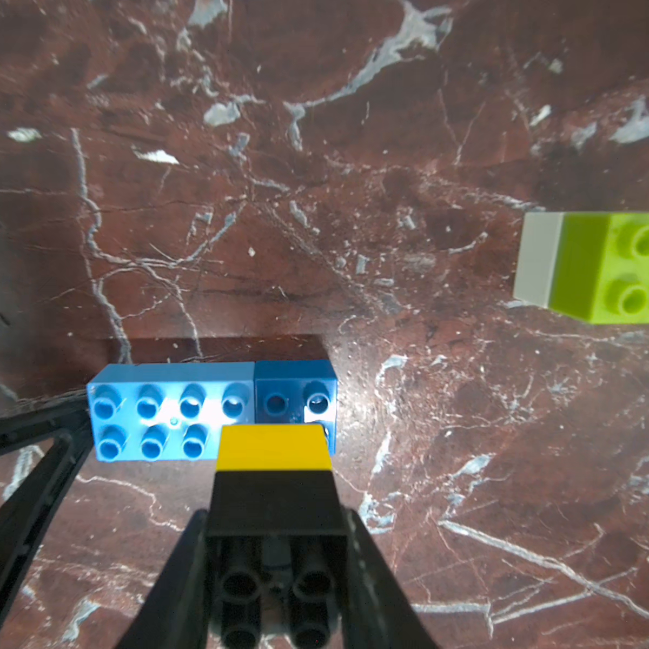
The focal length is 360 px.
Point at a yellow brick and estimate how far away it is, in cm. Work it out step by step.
Pixel: (274, 446)
Edge pixels: (219, 448), (327, 447)
Size in pixels = sqrt((327 - 219)^2 + (448 - 447)^2) = 108 px
Real size ≈ 3.2 cm
Distance = focal length * real size / size in pixels = 360 * 3.2 / 108 = 10.7 cm
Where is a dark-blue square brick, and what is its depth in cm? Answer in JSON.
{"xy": [293, 393], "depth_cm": 14.0}
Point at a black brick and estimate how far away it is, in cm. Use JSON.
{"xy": [276, 500], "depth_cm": 9.1}
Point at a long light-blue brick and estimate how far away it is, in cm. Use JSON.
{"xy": [167, 410], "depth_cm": 14.1}
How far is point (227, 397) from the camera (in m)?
0.138
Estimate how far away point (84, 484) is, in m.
0.172
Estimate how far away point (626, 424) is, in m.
0.166
